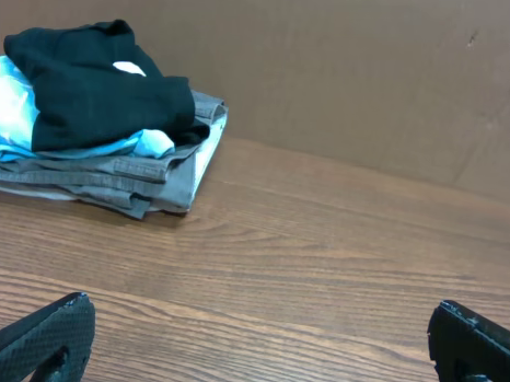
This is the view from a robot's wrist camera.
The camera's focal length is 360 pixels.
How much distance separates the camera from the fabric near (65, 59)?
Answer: 37.0 centimetres.
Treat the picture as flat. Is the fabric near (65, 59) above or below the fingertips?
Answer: Above.
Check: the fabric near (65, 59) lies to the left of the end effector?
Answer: Yes.
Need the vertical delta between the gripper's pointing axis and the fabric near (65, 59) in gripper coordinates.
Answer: Up 3.0 centimetres.
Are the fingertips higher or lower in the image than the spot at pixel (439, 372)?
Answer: Higher.
